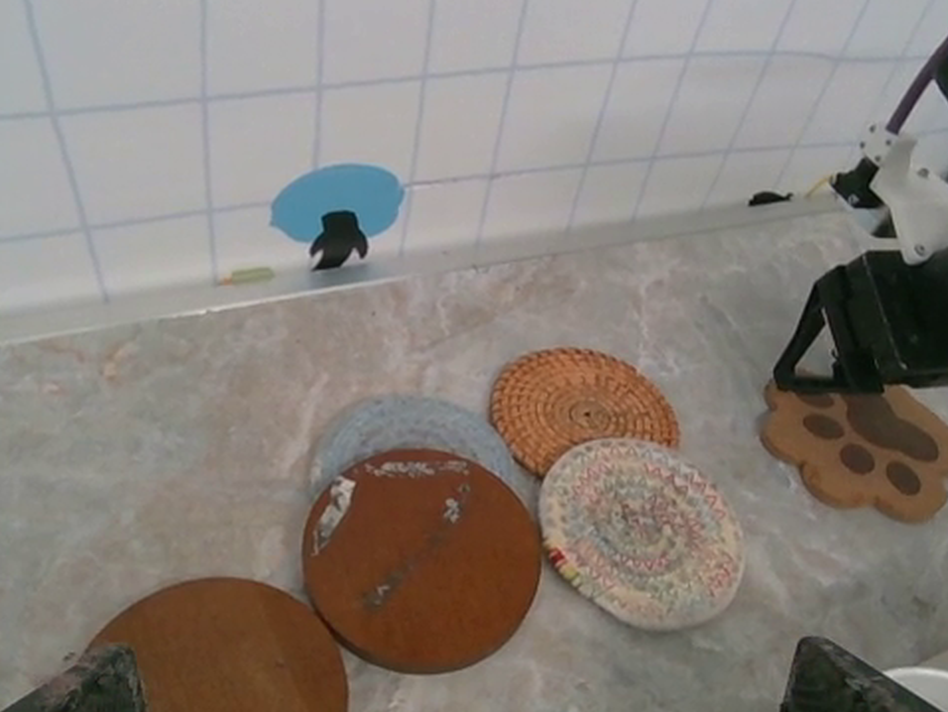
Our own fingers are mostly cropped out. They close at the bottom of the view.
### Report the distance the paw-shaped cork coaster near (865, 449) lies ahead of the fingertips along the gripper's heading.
0.320 m

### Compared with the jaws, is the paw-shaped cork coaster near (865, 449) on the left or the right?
right

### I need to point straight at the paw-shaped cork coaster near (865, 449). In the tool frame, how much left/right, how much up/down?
right by 0.237 m and down by 0.150 m

